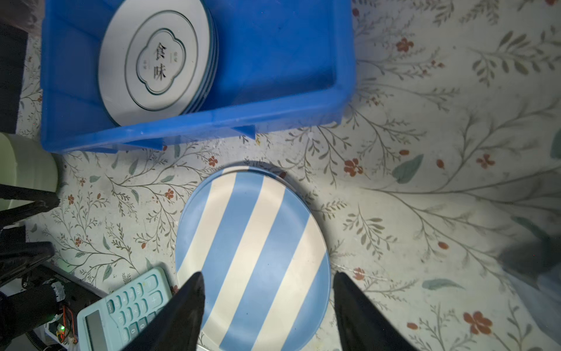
Pick the farther one: the point at (x=323, y=239) or the point at (x=177, y=55).
The point at (x=177, y=55).
Pick the farther one: the point at (x=344, y=34) or the point at (x=150, y=68).
The point at (x=150, y=68).
Pick the farther one: the point at (x=224, y=223) or the point at (x=326, y=280).
The point at (x=224, y=223).
depth from camera for the point at (x=53, y=196)
19.4 centimetres.
Work out how far the point at (x=326, y=280) is from the point at (x=224, y=223).
13.6 centimetres.
